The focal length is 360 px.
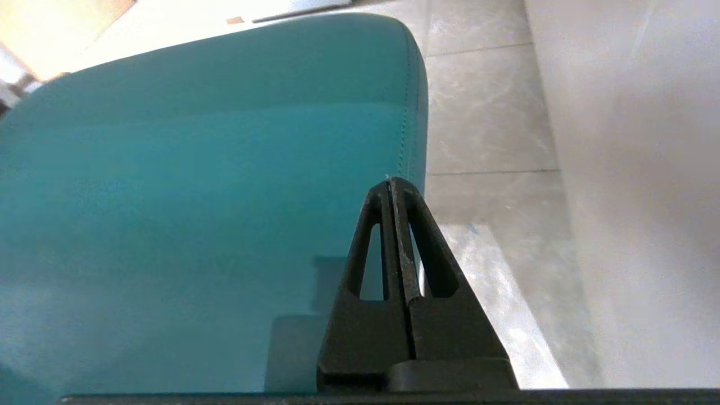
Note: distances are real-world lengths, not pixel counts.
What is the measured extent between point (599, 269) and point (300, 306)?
55.7 centimetres

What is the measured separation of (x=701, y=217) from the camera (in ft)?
0.977

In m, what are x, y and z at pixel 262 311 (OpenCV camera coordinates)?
(-0.049, 0.055, 0.182)

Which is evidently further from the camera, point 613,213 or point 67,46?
point 67,46

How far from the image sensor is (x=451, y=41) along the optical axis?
53.32 inches

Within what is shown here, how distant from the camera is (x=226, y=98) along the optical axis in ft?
0.895

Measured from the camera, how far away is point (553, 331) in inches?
26.94

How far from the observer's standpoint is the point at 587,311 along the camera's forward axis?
0.688 meters

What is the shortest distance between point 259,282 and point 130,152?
6.96 inches

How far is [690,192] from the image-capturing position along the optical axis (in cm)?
31.2

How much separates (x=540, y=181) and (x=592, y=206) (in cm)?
31.1

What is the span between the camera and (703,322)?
0.967 feet

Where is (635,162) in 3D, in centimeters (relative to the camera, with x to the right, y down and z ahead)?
(33.1, -4.9, 42.4)

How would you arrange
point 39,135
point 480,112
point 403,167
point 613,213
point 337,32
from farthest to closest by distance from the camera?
point 480,112 → point 613,213 → point 39,135 → point 337,32 → point 403,167

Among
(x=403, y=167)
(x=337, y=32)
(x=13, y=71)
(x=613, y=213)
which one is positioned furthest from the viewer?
(x=13, y=71)

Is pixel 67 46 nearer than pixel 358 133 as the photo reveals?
No

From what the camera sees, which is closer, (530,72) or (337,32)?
(337,32)

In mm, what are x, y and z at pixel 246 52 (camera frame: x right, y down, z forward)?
(-93, -123, 291)

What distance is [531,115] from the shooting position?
40.59 inches

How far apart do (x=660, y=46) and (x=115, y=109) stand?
0.536 meters

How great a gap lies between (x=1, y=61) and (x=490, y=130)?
8.190 ft

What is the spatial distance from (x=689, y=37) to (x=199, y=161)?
42.6 centimetres

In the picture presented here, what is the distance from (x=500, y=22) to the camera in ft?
4.407
